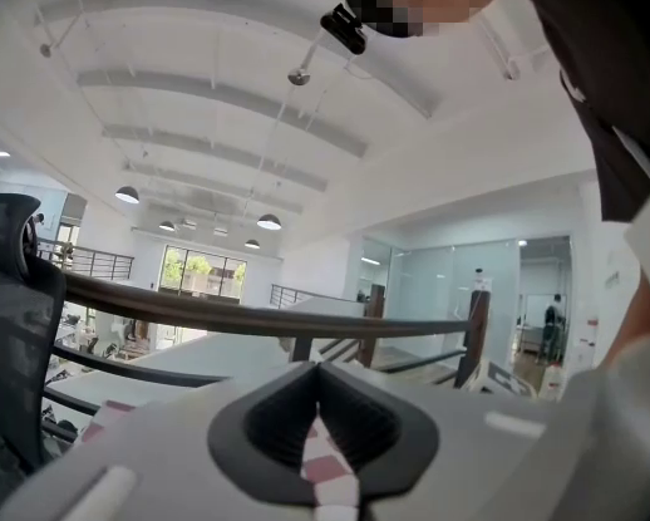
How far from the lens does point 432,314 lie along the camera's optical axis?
3488 mm

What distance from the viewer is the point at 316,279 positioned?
424.8cm

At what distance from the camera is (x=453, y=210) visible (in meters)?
2.033

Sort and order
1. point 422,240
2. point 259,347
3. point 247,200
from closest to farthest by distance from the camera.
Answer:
point 259,347
point 422,240
point 247,200

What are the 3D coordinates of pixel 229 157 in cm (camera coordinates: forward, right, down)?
(328.1, -188.8, -209.0)

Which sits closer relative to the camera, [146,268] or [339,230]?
[339,230]

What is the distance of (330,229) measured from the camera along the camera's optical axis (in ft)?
12.763

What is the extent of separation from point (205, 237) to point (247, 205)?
161.4 cm

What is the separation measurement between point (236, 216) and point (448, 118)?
534.5 cm

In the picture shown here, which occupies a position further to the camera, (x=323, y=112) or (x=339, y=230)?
(x=339, y=230)

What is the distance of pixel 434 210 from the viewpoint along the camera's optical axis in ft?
7.044

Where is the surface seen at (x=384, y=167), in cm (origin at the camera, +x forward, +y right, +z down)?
(285.4, 96.8, -149.8)

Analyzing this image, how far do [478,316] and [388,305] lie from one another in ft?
8.680

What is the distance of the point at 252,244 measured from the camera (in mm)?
5226

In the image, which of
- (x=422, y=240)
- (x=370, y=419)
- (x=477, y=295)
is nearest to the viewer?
(x=370, y=419)

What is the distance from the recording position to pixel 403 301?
4.085 metres

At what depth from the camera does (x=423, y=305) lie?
369.5 cm

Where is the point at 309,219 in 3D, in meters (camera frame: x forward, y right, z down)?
(4.809, -0.396, -1.070)

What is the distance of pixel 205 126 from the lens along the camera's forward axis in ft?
8.626

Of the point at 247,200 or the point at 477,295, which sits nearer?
the point at 477,295

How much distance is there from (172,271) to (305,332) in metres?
5.602

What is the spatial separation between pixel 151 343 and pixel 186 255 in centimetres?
271.8

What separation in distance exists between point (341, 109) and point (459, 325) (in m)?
3.055
